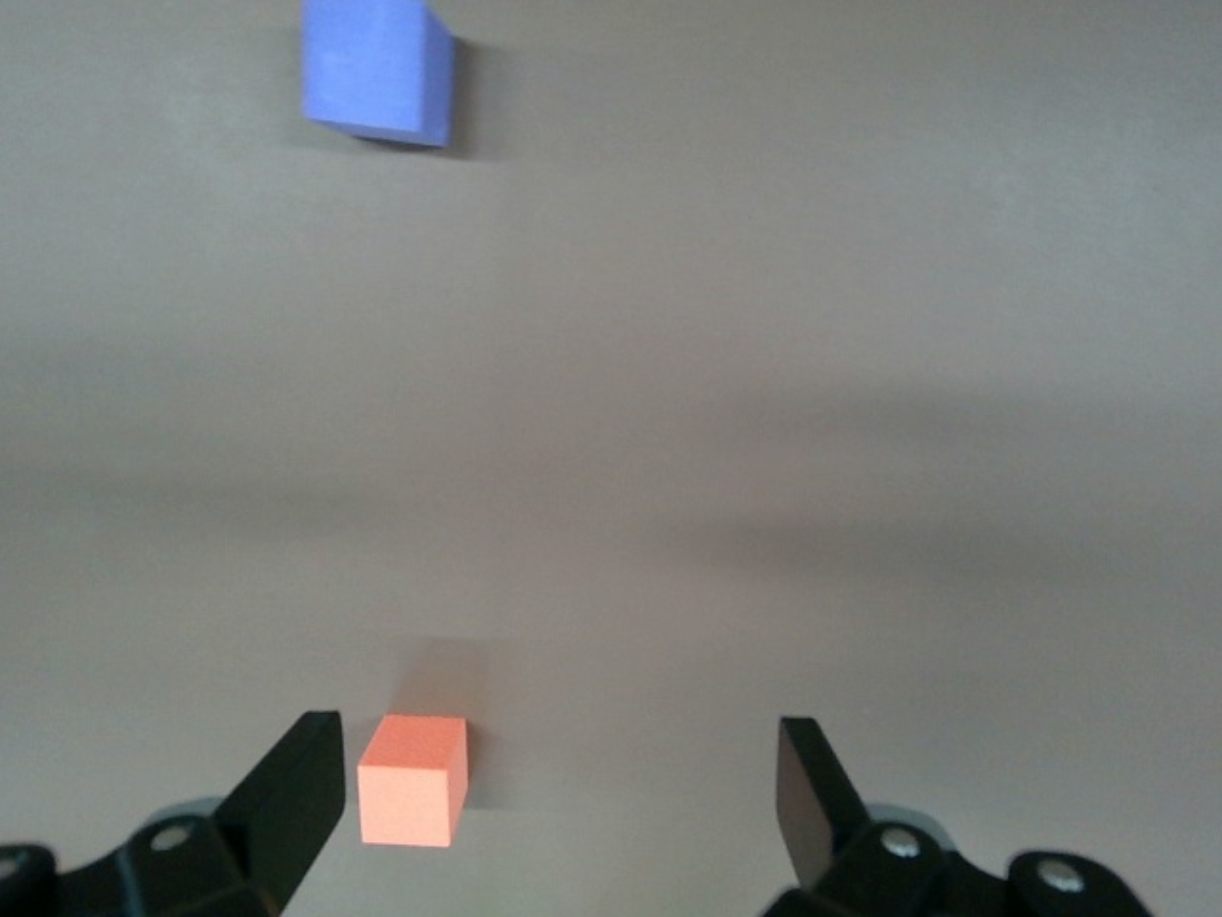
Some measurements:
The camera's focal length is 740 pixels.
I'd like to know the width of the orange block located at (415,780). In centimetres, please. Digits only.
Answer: 7.8
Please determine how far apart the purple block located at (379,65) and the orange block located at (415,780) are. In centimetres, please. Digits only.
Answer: 42.7
